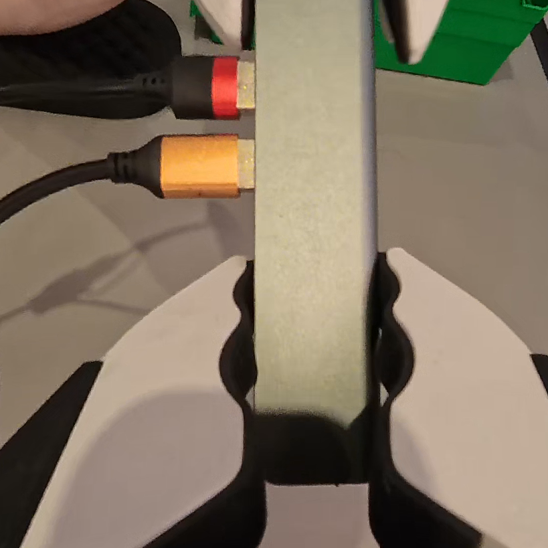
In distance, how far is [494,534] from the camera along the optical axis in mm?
62

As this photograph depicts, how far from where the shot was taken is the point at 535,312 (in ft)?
1.305

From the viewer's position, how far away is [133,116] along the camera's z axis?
0.423 metres

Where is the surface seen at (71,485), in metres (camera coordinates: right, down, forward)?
(-0.026, 0.028, 0.074)

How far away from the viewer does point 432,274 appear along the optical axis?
0.374ft

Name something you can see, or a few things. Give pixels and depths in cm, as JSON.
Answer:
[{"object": "grey hub", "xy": [312, 149], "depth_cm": 12.1}, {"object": "worktop", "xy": [43, 238], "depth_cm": 36.4}, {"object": "red plug", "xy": [213, 98], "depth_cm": 12.9}]

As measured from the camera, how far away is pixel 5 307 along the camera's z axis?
33.8 centimetres

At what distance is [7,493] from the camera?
0.074 m

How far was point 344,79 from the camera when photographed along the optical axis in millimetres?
122

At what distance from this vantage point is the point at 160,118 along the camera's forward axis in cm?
43.0
